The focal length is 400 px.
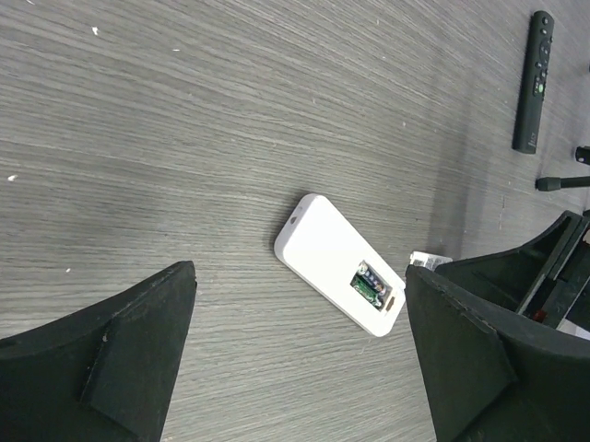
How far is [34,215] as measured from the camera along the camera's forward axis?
0.17 m

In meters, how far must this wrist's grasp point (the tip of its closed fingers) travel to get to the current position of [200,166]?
0.10

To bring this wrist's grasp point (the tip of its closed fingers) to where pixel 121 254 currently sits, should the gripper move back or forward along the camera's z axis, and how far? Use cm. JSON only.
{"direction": "forward", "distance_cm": 4.7}

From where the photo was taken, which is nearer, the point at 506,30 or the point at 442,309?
the point at 442,309

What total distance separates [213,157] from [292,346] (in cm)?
14.0

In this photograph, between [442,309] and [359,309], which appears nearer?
[442,309]

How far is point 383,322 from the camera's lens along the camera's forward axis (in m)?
0.30

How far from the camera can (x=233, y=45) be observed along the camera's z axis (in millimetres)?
218

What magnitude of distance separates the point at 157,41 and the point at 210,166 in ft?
0.21

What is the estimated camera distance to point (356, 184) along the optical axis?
29.2 cm

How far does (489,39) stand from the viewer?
38.3 cm

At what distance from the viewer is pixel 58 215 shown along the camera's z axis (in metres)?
0.18

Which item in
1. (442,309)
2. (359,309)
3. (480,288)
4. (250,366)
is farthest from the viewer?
(480,288)

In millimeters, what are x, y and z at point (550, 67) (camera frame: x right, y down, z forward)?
(318, -190, 481)

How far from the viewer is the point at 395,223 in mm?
327

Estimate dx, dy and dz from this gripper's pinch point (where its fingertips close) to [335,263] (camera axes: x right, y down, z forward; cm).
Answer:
(2.5, 0.9, 11.0)

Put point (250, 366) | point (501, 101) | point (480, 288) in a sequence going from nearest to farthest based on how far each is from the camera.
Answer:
point (250, 366) < point (480, 288) < point (501, 101)

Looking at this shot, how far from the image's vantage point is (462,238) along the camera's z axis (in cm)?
39.8

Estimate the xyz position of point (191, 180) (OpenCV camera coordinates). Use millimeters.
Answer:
(-55, -21, 213)

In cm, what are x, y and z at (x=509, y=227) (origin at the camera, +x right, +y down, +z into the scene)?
(25.5, 0.8, 46.4)

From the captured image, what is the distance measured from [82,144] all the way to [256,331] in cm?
14.5

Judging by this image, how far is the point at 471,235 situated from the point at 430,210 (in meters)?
0.08

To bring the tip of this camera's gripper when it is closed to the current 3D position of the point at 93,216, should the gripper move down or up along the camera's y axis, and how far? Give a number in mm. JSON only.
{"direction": "up", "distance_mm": 21}

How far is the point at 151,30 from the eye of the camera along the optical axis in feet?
0.63

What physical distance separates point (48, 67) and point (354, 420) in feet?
1.04

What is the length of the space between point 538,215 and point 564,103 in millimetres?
158

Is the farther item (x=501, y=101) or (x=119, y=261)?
(x=501, y=101)
